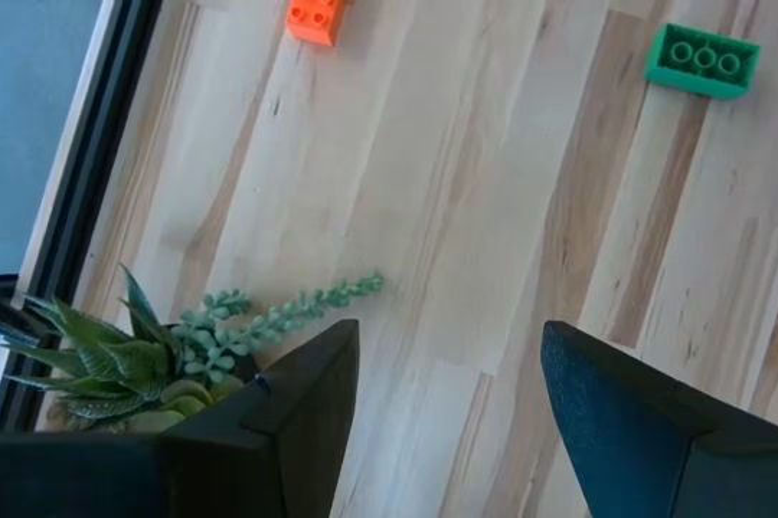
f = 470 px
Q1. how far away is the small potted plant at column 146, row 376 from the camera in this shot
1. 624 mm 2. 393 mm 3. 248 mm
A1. 3

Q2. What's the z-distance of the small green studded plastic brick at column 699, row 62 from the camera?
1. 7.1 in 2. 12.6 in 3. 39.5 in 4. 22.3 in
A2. 2

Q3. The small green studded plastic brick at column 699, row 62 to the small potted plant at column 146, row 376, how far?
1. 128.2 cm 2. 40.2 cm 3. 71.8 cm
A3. 2

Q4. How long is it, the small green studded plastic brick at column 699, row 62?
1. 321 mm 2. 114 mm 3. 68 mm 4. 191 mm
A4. 3

